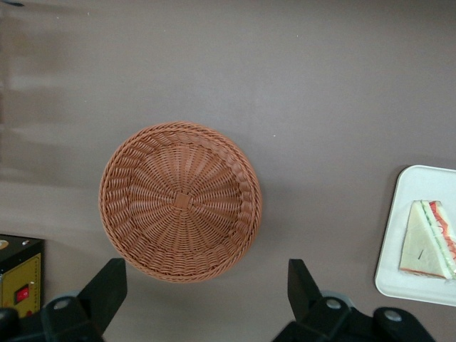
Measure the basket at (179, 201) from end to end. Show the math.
True size ≈ 28.9 cm
Edges: (99, 202), (261, 202)
Size in the image = 261 - 99 = 162 px
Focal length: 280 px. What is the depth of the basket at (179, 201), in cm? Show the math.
Depth = focal length * true size / size in the image = 280 * 28.9 / 162 = 50.0 cm
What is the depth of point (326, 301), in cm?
10.6
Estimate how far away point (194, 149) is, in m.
0.516
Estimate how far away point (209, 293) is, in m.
0.570
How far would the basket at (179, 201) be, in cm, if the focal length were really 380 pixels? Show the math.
Depth = focal length * true size / size in the image = 380 * 28.9 / 162 = 67.8 cm
